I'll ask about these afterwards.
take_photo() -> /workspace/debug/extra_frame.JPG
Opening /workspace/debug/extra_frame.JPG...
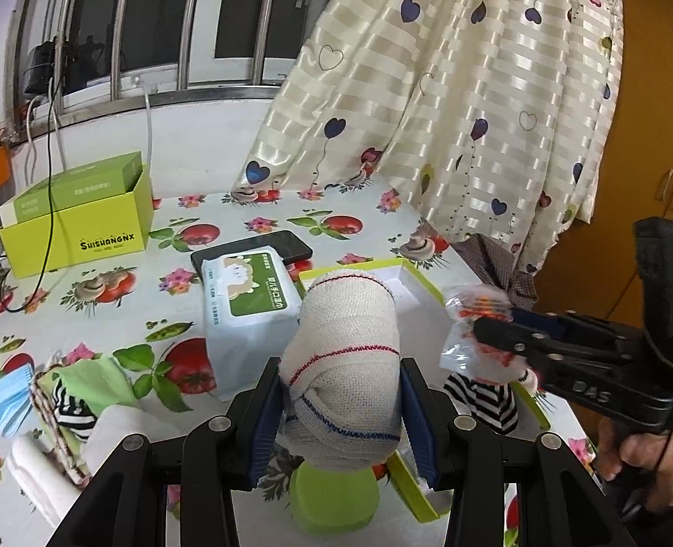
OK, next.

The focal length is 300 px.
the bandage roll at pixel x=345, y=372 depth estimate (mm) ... 93
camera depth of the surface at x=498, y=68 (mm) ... 519
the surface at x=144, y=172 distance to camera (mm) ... 407
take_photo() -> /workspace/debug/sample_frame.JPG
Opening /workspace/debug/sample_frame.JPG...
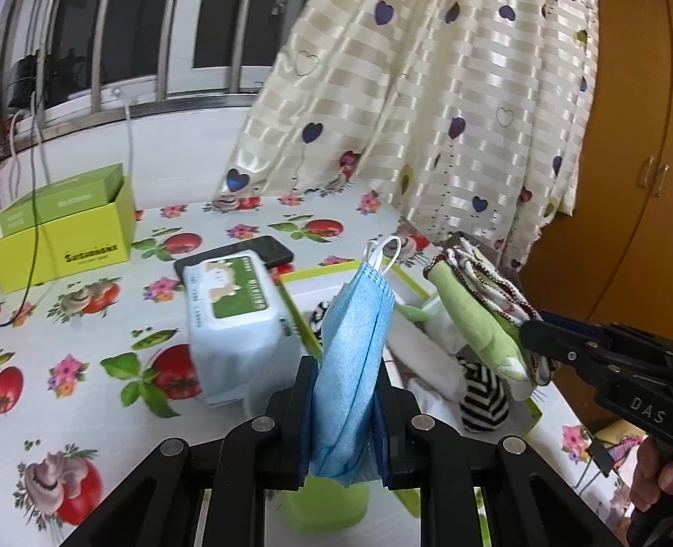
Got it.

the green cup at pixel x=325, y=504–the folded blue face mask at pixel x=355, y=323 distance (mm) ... 109
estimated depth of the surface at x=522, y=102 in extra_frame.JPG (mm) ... 544
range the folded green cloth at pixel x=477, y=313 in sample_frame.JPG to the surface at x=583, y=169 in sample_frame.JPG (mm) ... 914
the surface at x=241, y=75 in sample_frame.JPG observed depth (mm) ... 487
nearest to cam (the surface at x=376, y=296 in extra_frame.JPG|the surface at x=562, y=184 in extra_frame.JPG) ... surface at x=376, y=296 in extra_frame.JPG
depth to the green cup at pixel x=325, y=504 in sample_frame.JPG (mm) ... 128
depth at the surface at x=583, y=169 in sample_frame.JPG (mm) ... 661
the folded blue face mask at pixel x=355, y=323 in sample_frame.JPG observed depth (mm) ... 106
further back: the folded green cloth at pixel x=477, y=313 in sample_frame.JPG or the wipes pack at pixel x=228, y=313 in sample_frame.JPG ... wipes pack
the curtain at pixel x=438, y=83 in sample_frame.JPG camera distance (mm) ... 518
